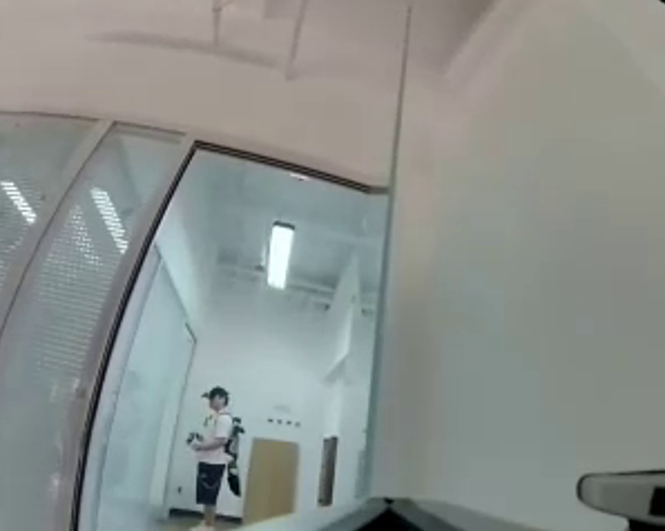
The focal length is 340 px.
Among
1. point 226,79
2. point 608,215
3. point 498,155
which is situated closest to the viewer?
point 608,215

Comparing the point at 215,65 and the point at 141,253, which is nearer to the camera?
the point at 141,253

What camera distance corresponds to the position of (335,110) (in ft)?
6.32

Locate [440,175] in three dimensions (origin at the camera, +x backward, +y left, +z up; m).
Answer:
(-1.748, -0.562, 0.499)

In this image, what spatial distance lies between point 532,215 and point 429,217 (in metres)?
0.74

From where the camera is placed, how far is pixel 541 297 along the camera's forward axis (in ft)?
2.60

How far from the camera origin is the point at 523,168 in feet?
3.53

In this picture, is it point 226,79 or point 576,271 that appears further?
point 226,79

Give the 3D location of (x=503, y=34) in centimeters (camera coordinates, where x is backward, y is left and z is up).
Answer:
(-162.6, -88.8, 135.8)

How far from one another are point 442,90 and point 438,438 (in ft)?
7.51

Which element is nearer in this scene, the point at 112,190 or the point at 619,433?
the point at 619,433

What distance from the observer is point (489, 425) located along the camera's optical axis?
0.79m

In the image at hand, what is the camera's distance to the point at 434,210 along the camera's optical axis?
168.6 centimetres

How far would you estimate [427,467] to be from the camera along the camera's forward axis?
973 millimetres

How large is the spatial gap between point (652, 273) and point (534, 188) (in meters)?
0.55

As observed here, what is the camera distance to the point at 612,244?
2.041ft

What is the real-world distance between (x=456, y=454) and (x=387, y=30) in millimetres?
2654

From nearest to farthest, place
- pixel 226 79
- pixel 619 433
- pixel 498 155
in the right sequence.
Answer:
pixel 619 433, pixel 498 155, pixel 226 79

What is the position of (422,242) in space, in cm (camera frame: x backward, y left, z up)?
(-157.9, -42.6, 12.0)

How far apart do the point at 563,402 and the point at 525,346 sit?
0.673 feet

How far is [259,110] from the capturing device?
1789mm

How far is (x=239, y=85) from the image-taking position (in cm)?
186.3

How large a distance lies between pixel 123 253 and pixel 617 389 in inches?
63.29
